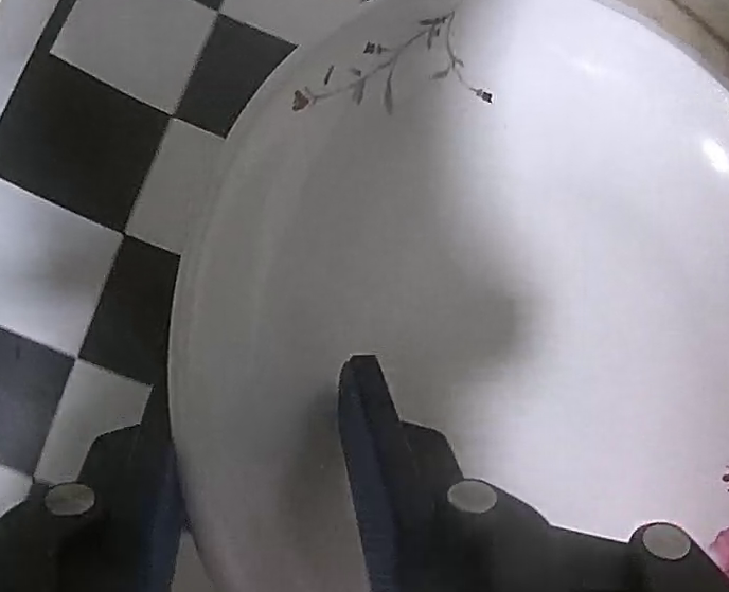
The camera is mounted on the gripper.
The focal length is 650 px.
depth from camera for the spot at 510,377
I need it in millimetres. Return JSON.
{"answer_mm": 171}
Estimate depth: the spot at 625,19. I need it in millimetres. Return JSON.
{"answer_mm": 163}
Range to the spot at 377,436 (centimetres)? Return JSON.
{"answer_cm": 9.8}
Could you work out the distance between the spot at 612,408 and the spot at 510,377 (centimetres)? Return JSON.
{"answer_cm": 4.1}
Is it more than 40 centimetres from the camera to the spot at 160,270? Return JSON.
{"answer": false}
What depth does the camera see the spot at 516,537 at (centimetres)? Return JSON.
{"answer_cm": 7.5}
